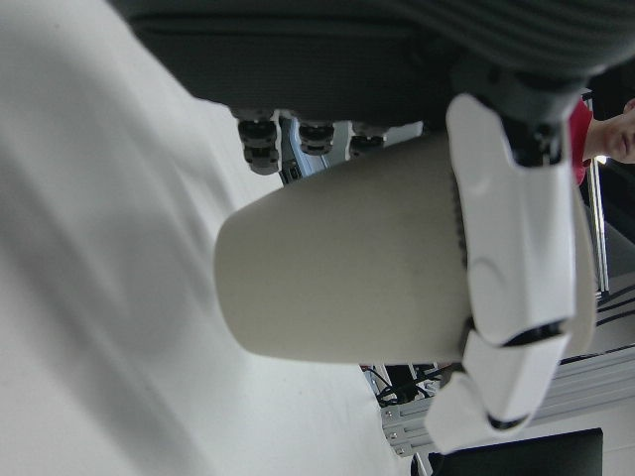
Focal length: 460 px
Give the depth of the cup near (348,269) relative to the camera. Answer in cm. Digits only.
11.1

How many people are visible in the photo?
One person is partly visible at the right edge of the photo.

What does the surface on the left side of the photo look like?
It is a plain, smooth white surface with soft grey shadows across it.

Has pixel (312,16) got more than 10 centimeters of space between it and the camera? Write 1 for yes and 0 for no.
0

Give an estimate of the distance between pixel (528,346) and pixel (295,374). Answer in cm. Digits only.
26.0

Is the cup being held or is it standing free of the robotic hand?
The cup is being held by the robotic hand.

